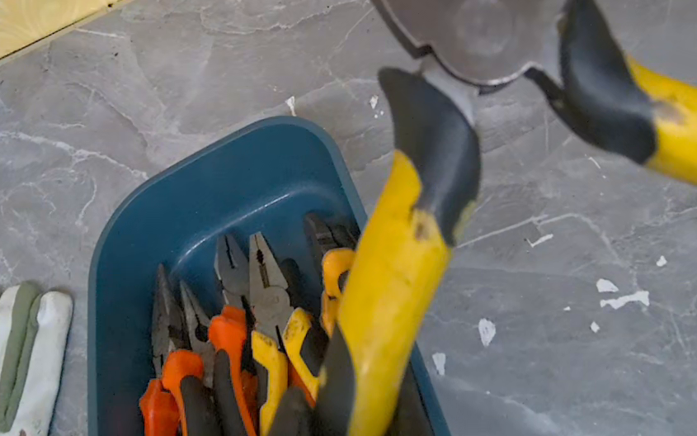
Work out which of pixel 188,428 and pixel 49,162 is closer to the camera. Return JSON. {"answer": "pixel 188,428"}
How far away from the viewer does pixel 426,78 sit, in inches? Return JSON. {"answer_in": 3.2}
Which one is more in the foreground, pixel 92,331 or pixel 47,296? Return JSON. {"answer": "pixel 92,331"}
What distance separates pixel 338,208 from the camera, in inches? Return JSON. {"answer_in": 14.5}
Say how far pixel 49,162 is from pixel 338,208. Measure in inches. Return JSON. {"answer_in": 11.4}
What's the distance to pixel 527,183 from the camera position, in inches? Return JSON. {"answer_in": 13.3}
